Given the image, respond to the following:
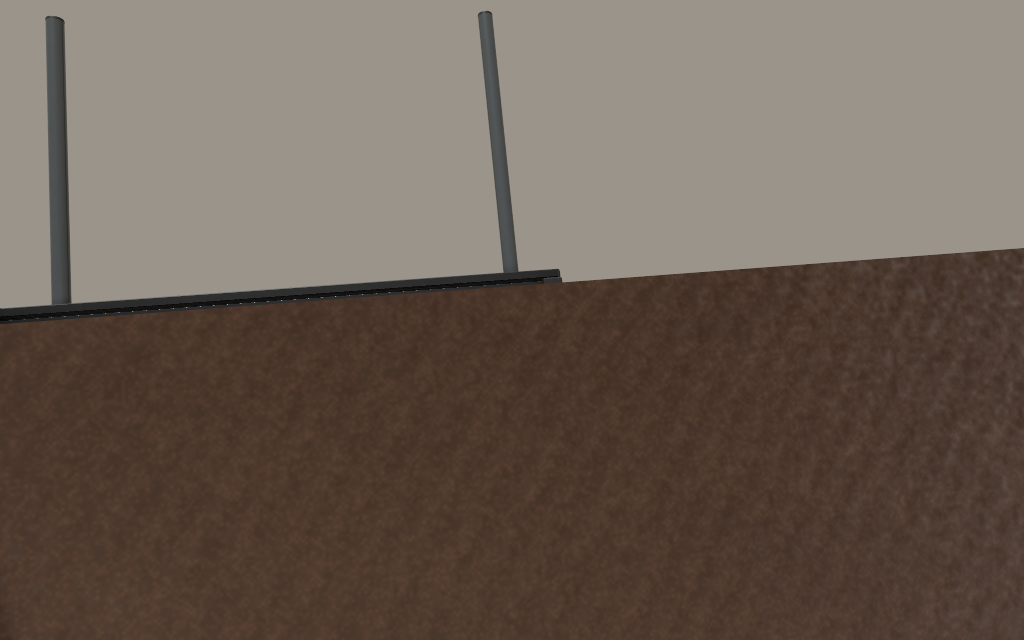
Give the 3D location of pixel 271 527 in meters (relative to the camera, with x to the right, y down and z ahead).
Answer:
(-0.392, 0.338, 1.108)

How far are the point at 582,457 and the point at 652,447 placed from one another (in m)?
0.130

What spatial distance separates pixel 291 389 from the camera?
3.739 ft

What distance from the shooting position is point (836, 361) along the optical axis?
128.8 centimetres

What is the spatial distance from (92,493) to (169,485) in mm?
115

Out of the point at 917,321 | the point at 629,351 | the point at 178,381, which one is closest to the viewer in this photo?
the point at 178,381

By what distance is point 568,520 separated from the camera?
1.177m

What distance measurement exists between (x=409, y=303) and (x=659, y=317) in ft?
1.492

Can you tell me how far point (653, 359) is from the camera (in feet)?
4.057

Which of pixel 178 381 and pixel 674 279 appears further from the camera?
pixel 674 279

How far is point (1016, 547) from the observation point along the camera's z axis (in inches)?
50.84

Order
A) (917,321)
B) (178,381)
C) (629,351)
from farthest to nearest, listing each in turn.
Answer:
(917,321) > (629,351) > (178,381)

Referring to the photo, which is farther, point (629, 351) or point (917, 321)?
point (917, 321)

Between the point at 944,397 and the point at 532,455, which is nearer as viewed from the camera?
the point at 532,455

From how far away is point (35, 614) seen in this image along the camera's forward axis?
1043 millimetres

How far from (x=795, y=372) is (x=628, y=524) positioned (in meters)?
0.425

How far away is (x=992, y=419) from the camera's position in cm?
131.9

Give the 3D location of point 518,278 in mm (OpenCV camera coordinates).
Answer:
(13, -86, 1403)

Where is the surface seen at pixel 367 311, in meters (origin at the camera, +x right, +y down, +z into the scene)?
(-0.250, -0.015, 1.174)

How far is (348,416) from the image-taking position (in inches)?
45.17

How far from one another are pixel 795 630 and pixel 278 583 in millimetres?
898

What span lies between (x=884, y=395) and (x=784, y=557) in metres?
0.364

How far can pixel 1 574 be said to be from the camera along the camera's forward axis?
3.424ft
